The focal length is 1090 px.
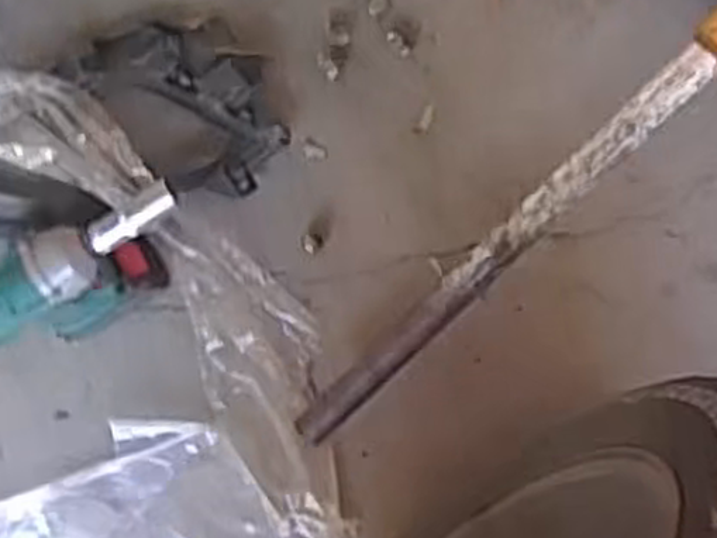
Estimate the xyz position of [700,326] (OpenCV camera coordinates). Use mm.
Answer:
(334, 56, 1093)

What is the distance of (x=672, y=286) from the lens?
109.8cm

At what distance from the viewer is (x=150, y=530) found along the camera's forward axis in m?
1.117

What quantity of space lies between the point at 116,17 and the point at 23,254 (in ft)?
1.178

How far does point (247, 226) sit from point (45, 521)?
1.241 ft

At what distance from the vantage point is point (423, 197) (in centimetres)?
110.0

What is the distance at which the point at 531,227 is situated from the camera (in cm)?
95.9

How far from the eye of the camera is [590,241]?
1117 millimetres

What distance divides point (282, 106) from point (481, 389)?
35.7 cm

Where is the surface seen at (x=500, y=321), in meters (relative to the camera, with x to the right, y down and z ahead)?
(0.144, 0.054, 1.121)

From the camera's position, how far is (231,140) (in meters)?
1.098

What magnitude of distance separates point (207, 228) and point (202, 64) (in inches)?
6.65

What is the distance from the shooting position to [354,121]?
1.101 meters

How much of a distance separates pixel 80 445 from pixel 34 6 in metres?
0.471

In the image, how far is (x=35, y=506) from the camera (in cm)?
112.3

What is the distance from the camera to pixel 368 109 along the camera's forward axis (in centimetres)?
110.1

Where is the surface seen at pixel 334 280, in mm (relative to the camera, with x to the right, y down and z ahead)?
(-25, 12, 1099)

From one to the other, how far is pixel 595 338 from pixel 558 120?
0.225 metres
